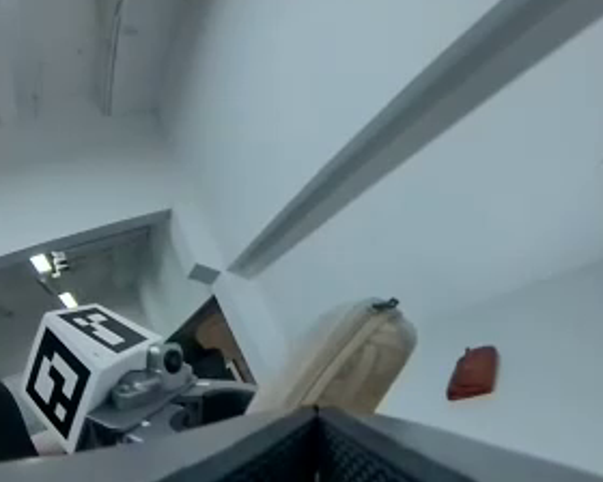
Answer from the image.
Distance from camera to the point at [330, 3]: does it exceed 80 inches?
no
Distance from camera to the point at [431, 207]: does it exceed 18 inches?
yes
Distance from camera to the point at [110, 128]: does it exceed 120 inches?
no
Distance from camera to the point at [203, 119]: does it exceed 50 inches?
yes
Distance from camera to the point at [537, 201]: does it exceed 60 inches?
no
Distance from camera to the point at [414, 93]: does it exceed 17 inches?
yes
